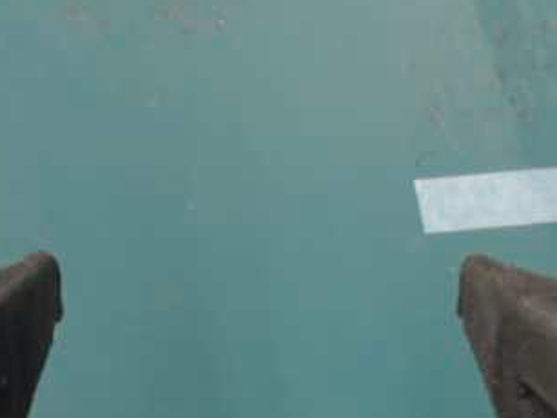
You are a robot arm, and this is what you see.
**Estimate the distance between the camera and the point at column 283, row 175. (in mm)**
328 mm

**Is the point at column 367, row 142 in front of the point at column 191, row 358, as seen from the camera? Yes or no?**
No

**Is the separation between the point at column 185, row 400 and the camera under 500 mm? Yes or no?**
Yes

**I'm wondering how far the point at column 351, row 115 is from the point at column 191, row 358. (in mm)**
92 mm

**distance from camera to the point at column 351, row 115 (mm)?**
342 mm

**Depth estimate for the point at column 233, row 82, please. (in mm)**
346 mm

